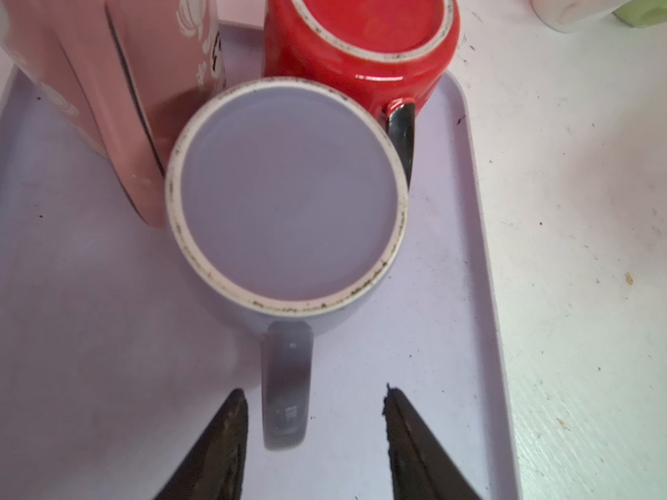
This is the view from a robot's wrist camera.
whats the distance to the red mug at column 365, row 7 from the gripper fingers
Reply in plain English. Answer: approx 13.9 cm
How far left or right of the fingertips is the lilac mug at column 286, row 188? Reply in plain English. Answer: My estimate is 0.8 cm to the left.
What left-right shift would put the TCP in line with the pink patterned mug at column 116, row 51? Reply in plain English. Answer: About 6.1 cm to the left.
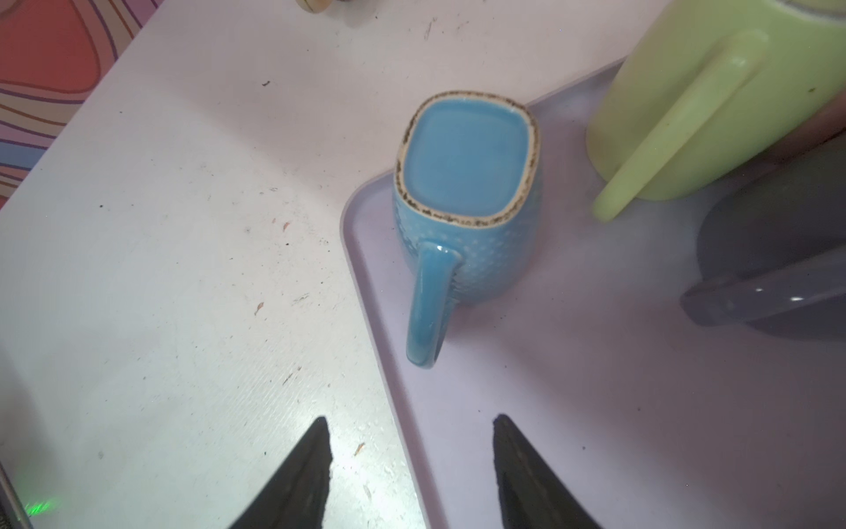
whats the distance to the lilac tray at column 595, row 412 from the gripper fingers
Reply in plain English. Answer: approx 13.7 cm
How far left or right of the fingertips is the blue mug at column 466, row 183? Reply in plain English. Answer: My estimate is 2.3 cm to the right.
